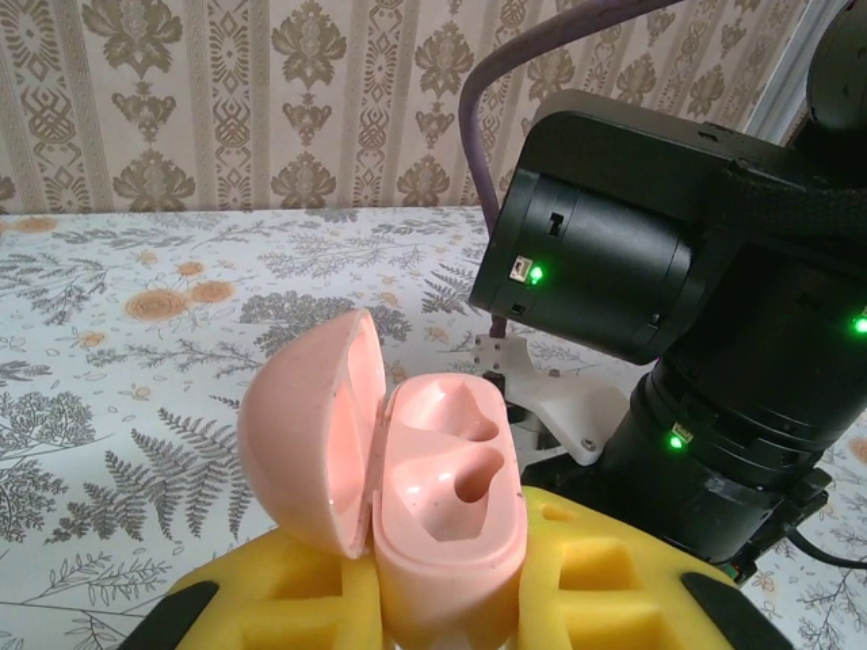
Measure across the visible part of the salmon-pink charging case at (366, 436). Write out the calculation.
Real size ~ 4.4 cm
Edge pixels: (279, 351), (516, 583)
Size in pixels = sqrt((516 - 279)**2 + (583 - 351)**2) = 332 px
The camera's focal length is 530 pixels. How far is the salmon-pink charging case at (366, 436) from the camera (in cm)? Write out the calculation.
Depth = focal length * real size / size in pixels = 530 * 4.4 / 332 = 7.0 cm
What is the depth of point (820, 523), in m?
0.340
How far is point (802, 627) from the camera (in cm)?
27.8
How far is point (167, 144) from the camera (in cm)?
47.9
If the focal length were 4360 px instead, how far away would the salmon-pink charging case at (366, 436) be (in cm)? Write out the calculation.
Depth = focal length * real size / size in pixels = 4360 * 4.4 / 332 = 57.8 cm
